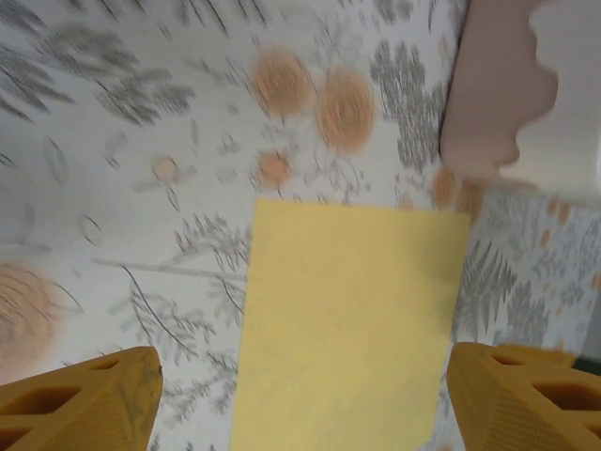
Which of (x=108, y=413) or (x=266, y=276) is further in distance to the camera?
(x=266, y=276)

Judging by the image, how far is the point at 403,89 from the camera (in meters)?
0.213

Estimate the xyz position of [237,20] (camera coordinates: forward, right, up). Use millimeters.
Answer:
(146, -24, 82)

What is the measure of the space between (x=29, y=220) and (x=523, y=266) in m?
0.406

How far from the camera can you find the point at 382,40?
0.643 ft

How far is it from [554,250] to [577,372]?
421 mm

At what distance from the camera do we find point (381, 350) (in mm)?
246

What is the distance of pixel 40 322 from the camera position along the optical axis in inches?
4.88

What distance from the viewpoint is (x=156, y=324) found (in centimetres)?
14.9

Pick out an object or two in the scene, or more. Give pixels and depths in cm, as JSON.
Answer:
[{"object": "pale-yellow sheet", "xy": [347, 320], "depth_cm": 21.9}]

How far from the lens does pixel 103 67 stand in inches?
4.79

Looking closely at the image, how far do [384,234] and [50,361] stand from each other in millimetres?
176

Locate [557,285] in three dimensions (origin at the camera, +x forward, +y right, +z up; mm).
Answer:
(444, 316, -72)

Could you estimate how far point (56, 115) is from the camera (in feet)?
0.382

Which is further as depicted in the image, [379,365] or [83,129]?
[379,365]

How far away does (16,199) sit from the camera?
11.4 cm

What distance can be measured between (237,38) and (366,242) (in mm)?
128
